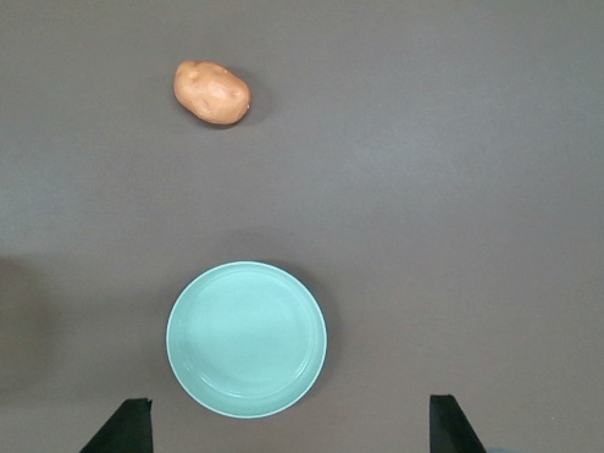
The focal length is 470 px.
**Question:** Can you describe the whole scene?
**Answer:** A camera looks down on a plain, mostly empty surface with a light brown potato near the top and an empty turquoise plate below it. Two dark gripper fingers poke in at the bottom edge, and a soft shadow falls on the left side.

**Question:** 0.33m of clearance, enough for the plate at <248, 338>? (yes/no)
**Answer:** yes

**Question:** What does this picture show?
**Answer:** It shows a potato and a round turquoise plate on a plain surface, with the dark tips of a gripper at the bottom edge.

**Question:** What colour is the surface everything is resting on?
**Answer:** The surface is grey.

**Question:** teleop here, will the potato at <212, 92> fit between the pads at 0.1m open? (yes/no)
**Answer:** yes

